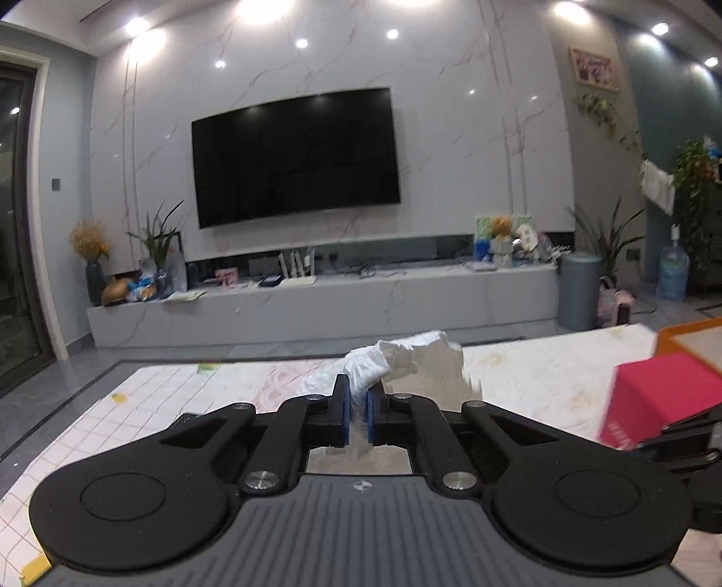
farther from camera: the point at (615, 351) or the point at (127, 157)?
The point at (127, 157).

Distance, the point at (127, 157) to the point at (314, 223) (metres)?
Approx. 1.42 m.

Depth check: is the point at (616, 315) in front of the point at (285, 79) from the camera's point of view? (yes/no)
Yes.

